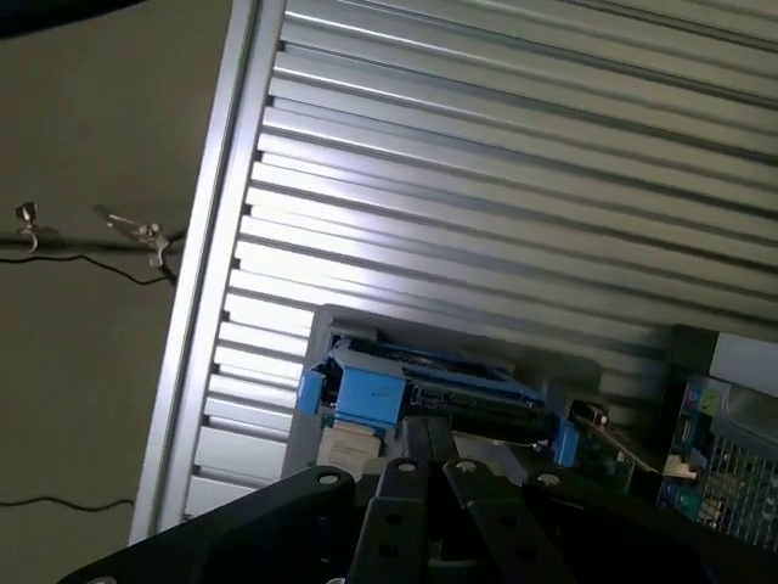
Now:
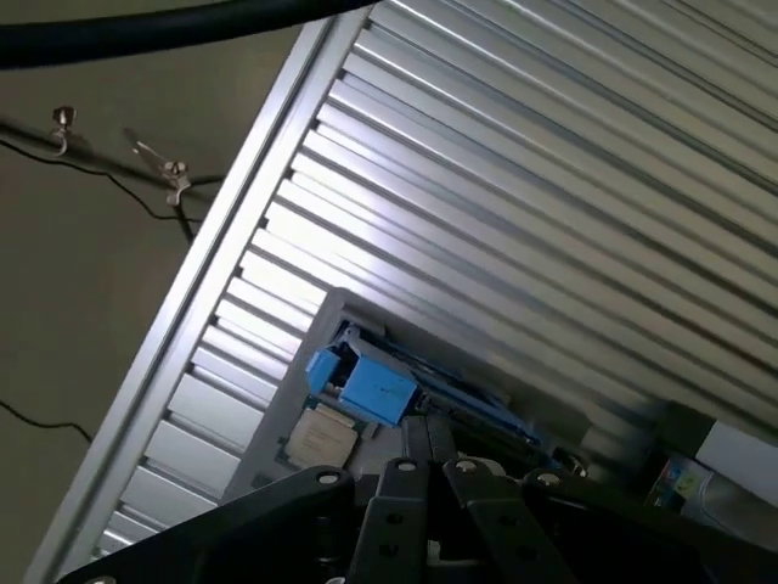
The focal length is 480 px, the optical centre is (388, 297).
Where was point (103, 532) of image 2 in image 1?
out of view
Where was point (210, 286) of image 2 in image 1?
[203, 336]
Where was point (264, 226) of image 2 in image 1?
[237, 266]
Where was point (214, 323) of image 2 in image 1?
[216, 371]
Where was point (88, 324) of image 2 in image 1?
[109, 402]
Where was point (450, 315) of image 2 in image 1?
[439, 302]
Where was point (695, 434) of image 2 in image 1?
[704, 352]
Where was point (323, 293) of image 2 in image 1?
[312, 314]
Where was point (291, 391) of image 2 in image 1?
[306, 415]
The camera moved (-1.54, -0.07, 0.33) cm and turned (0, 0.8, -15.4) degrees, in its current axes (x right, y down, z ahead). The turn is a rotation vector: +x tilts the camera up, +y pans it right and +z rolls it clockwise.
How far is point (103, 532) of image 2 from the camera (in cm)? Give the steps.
Same point in image 1: out of view, so can't triangulate
Depth ≈ 35.8 cm
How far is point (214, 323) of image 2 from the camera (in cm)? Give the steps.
Same point in image 1: (216, 371)
Lens distortion: small
Without the rotation = (216, 371) rotated by (0, -0.8, 15.4) degrees = (195, 322)
Disparity in x = 195 − 214 = -19 px
Pixels from centre = 195 − 388 = -193 px
Depth = (focal length × move right − pixels from centre × move ahead) / disparity = (480 × (-1.54) − (-193) × 0.33) / (-19) = (-739.2 − (-63.69)) / (-19) = -675.51 / (-19) = 35.6 cm
